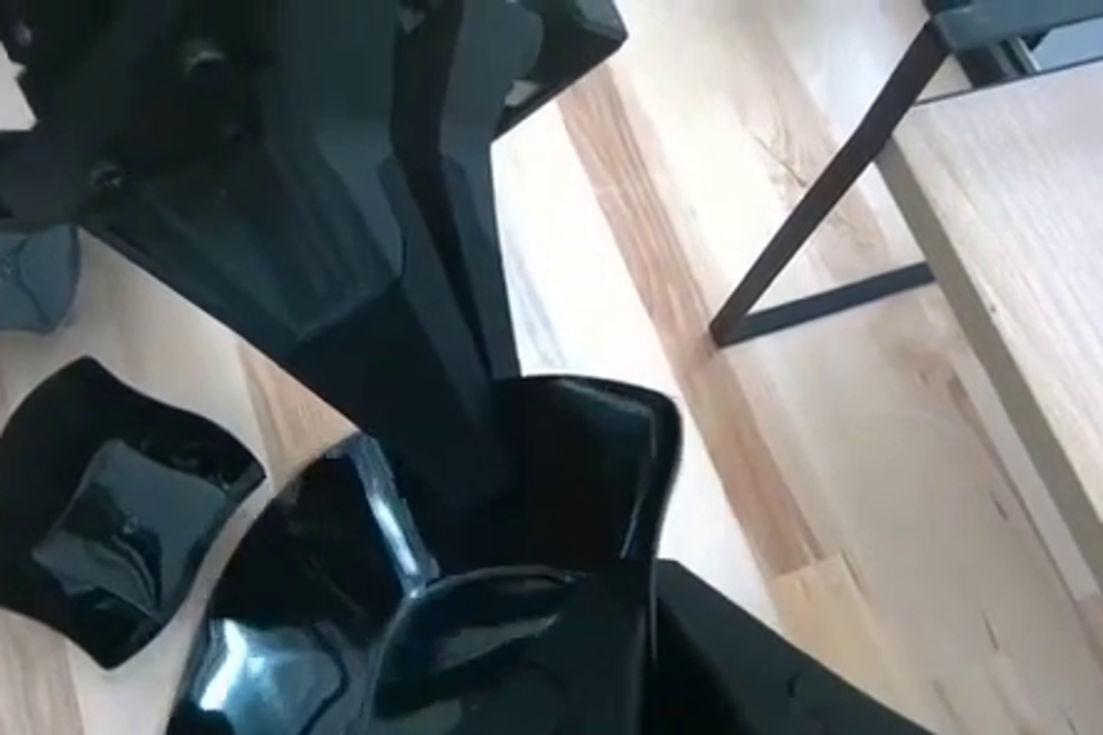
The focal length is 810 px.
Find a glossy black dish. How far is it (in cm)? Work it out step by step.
Location: (70, 536)
Edges: (20, 613), (157, 403)
Size in the image = √((157 - 20)² + (613 - 403)²) = 251 px
Actual size ≈ 8.3 cm
Distance from the camera = focal length × actual size / size in the image = 810 × 8.3 / 251 = 26.8 cm
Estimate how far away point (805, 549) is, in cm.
34.4
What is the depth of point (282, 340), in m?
0.122
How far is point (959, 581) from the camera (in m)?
0.348
